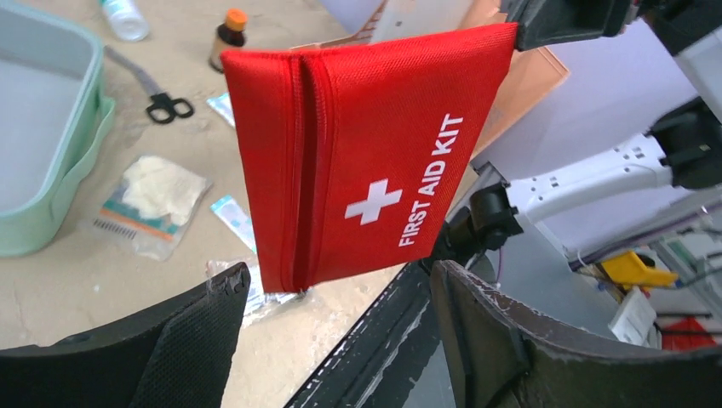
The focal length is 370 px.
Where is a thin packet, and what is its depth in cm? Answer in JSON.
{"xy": [141, 218], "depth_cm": 42.1}
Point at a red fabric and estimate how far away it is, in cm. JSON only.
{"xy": [344, 110], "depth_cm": 14.6}
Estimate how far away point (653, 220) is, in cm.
71.4
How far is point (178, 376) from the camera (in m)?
0.092
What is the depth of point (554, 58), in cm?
64.5
